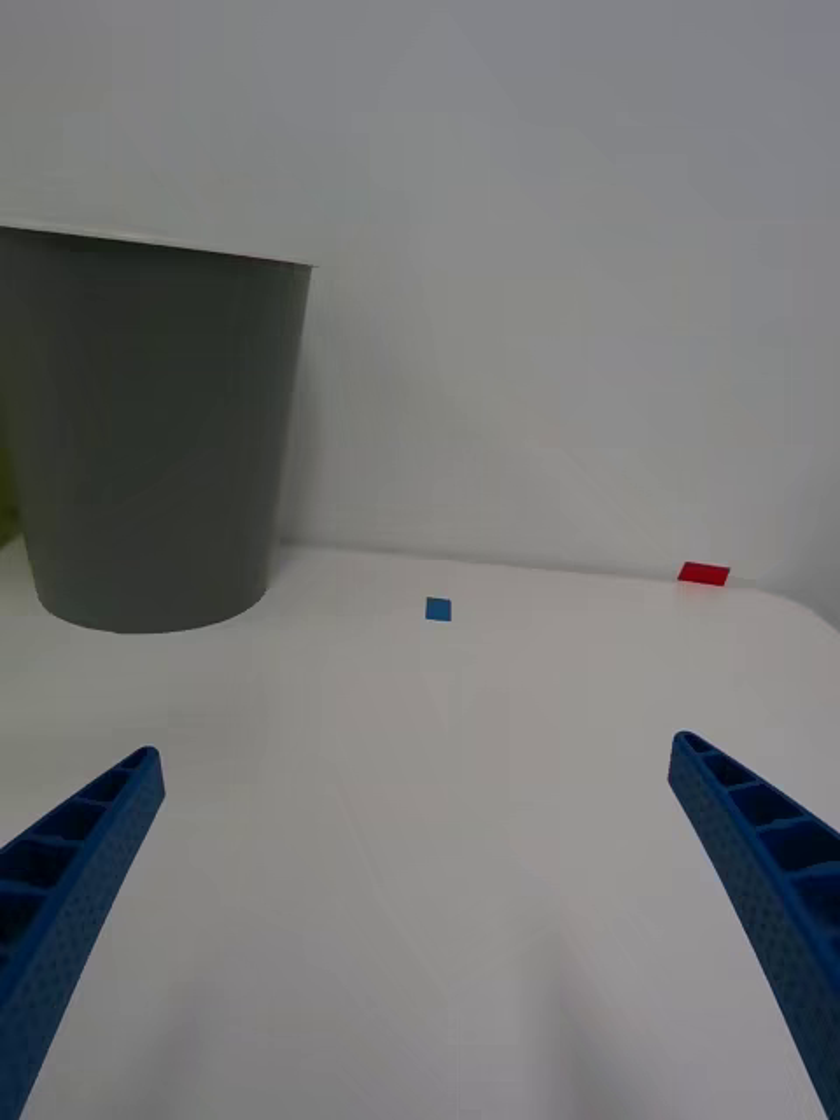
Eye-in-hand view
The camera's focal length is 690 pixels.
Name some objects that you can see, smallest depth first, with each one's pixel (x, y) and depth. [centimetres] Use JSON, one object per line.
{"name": "gray bucket", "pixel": [147, 389], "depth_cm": 36.6}
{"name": "blue square", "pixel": [438, 609], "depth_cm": 51.7}
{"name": "red rectangle", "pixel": [699, 573], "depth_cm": 62.8}

